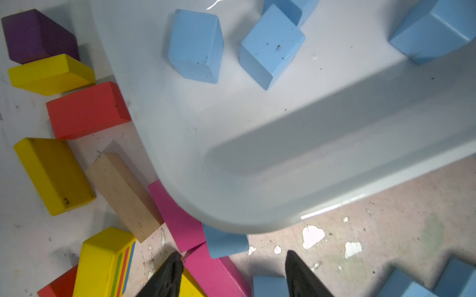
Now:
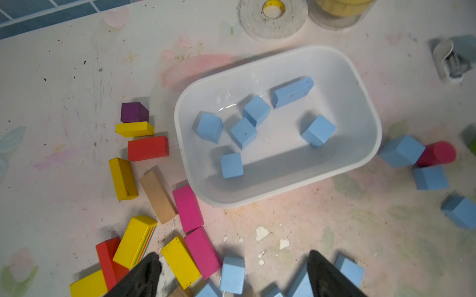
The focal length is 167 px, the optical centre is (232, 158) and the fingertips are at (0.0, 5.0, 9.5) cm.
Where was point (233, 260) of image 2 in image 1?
[268, 281]
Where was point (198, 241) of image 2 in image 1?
[205, 264]
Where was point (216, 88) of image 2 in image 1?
out of view
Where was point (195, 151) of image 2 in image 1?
[172, 106]
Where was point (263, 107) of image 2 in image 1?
out of view
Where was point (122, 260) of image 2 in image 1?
out of view
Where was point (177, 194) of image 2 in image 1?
[157, 192]
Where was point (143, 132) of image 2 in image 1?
[69, 80]
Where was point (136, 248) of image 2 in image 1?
[105, 290]
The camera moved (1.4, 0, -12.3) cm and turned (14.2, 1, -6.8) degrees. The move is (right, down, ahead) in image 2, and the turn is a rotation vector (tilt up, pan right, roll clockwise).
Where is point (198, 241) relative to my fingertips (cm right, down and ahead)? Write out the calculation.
In image 1: (205, 264)
Lens distortion: small
Without the rotation = (205, 264) rotated by (-14.2, -1, 6.8) degrees = (177, 330)
Shift in y = 330 - 241 = 89 px
Pixels from centre = 330 - 158 = 172 px
Depth = (focal length * move down - pixels from centre * move ahead) / shift = (167 * 0 - 172 * (-12.3)) / 89 = (0 - (-2115.6)) / 89 = 2115.6 / 89 = 23.8 cm
Right of the camera ~ -4.9 cm
Down from the camera ~ 11.0 cm
From the fingertips = (right, down, depth) - fingertips = (-4.9, 11.0, 23.8) - (0.0, 5.0, 9.5) = (-4.9, 6.0, 14.3) cm
Between the fingers? no
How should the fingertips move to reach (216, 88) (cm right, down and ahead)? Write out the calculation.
In image 1: out of view, so can't triangulate
Depth ~ 24.4 cm
Right of the camera ~ -2.3 cm
Down from the camera ~ -9.7 cm
From the fingertips = (right, down, depth) - fingertips = (-2.3, -9.7, 24.4) - (0.0, 5.0, 9.5) = (-2.3, -14.7, 14.9) cm
Between the fingers? no
